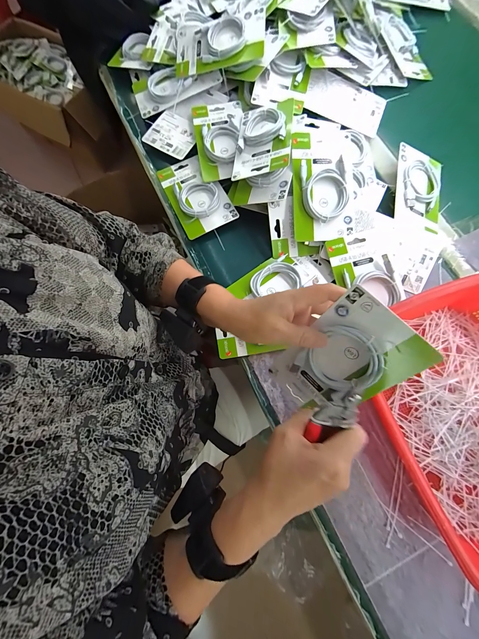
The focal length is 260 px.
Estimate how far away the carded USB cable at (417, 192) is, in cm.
46.3
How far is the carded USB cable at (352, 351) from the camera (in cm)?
28.9
